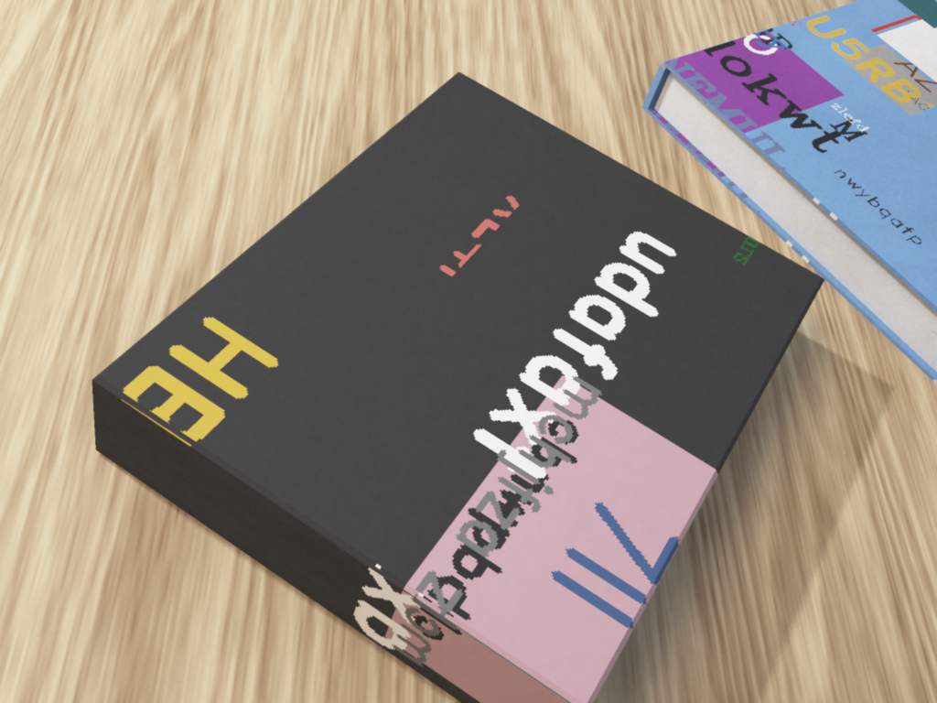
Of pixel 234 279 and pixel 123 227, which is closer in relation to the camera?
pixel 234 279

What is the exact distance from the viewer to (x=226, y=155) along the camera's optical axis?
0.246 meters

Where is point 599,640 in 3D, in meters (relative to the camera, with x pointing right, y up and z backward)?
(0.020, -0.043, -0.167)

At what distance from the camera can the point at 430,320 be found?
200 millimetres

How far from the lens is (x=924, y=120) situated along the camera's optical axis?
0.291 meters

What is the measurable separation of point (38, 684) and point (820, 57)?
0.245 metres

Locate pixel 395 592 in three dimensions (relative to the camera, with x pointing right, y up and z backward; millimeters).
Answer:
(-11, -36, -167)

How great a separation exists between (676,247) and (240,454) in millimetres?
102

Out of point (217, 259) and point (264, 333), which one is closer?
point (264, 333)

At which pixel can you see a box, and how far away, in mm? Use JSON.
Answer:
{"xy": [465, 394], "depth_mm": 191}

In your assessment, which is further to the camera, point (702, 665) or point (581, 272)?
point (581, 272)

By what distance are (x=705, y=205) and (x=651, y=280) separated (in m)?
0.062

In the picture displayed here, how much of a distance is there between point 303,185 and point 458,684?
0.119m

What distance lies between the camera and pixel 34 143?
0.772 feet

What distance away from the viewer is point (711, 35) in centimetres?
32.3

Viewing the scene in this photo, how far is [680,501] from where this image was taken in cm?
18.7

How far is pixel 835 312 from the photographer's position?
0.259 m

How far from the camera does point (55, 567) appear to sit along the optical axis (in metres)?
0.178
